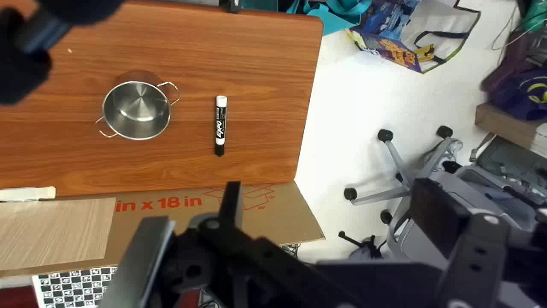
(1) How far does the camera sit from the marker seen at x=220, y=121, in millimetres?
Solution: 577
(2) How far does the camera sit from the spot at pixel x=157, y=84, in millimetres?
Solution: 520
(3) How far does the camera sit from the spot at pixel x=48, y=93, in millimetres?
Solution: 486
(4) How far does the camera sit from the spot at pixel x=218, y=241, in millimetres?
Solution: 102
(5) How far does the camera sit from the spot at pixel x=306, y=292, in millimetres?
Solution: 74
